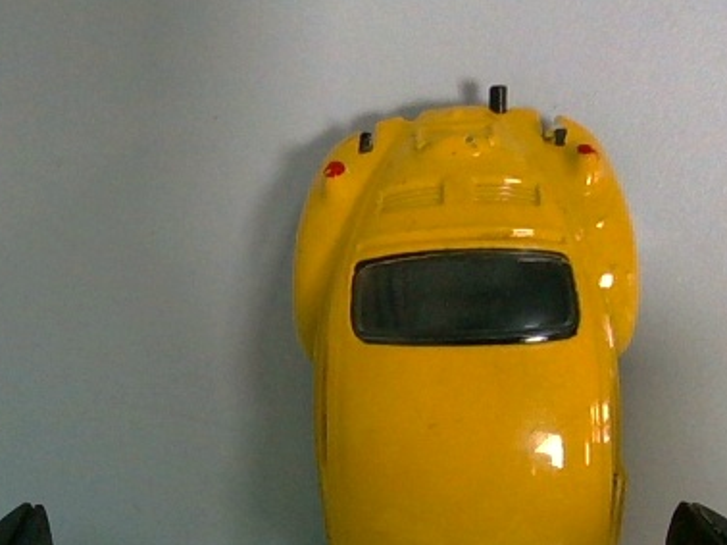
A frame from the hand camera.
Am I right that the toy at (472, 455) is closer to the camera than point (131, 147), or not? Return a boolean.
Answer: true
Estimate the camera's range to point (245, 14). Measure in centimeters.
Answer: around 11.0cm
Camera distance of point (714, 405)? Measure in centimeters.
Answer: around 11.2cm
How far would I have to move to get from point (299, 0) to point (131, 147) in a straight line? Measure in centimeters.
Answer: around 3.3cm
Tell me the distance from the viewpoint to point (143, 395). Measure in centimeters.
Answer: around 12.5cm
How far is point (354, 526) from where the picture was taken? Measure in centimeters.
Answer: around 8.6cm
